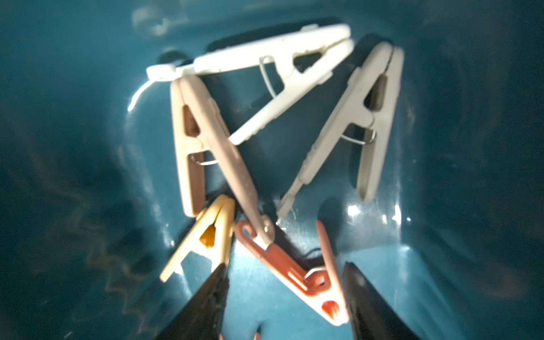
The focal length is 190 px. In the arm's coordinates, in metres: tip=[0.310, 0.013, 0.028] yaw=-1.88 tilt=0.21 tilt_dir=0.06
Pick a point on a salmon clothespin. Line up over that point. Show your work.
Salmon clothespin: pixel (278, 257)
Going straight down, the gripper lands at: (282, 270)
Offset right in the image ≈ -0.002 m
Offset up in the image ≈ 0.004 m
Image right, in the arm's axes = (cos(yaw), sin(yaw)) = (cos(-1.88), sin(-1.88)) = (-0.304, -0.953)
Image up, in the arm's axes = (-sin(yaw), cos(yaw)) = (0.953, -0.304)
Move = offset right · image right + offset up · image up = -0.002 · (-0.304, -0.953) + 0.004 · (0.953, -0.304) = (0.004, 0.001) m
Goal = tip + move = (0.310, 0.013) + (0.004, 0.001) = (0.314, 0.014) m
Distance to move = √(0.004² + 0.001²) = 0.004 m
Lined up already (within 0.02 m)? 0.004 < 0.02, so yes
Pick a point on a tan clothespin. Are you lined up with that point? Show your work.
Tan clothespin: pixel (205, 132)
Going straight down, the gripper lands at: (282, 270)
Offset right in the image ≈ -0.031 m
Offset up in the image ≈ 0.066 m
Image right, in the arm's axes = (cos(yaw), sin(yaw)) = (cos(-1.88), sin(-1.88)) = (-0.304, -0.953)
Image up, in the arm's axes = (-sin(yaw), cos(yaw)) = (0.953, -0.304)
Move = offset right · image right + offset up · image up = -0.031 · (-0.304, -0.953) + 0.066 · (0.953, -0.304) = (0.072, 0.009) m
Goal = tip + move = (0.310, 0.013) + (0.072, 0.009) = (0.382, 0.022) m
Distance to move = √(0.072² + 0.009²) = 0.073 m
Lined up (within 0.02 m)? 0.073 ≥ 0.02, so no
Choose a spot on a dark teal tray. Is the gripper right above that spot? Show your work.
Dark teal tray: pixel (88, 146)
Going straight down, the gripper lands at: (282, 270)
Offset right in the image ≈ -0.083 m
Offset up in the image ≈ 0.060 m
Image right, in the arm's axes = (cos(yaw), sin(yaw)) = (cos(-1.88), sin(-1.88)) = (-0.304, -0.953)
Image up, in the arm's axes = (-sin(yaw), cos(yaw)) = (0.953, -0.304)
Move = offset right · image right + offset up · image up = -0.083 · (-0.304, -0.953) + 0.060 · (0.953, -0.304) = (0.082, 0.061) m
Goal = tip + move = (0.310, 0.013) + (0.082, 0.061) = (0.392, 0.074) m
Distance to move = √(0.082² + 0.061²) = 0.102 m
Lined up (within 0.02 m)? 0.102 ≥ 0.02, so no
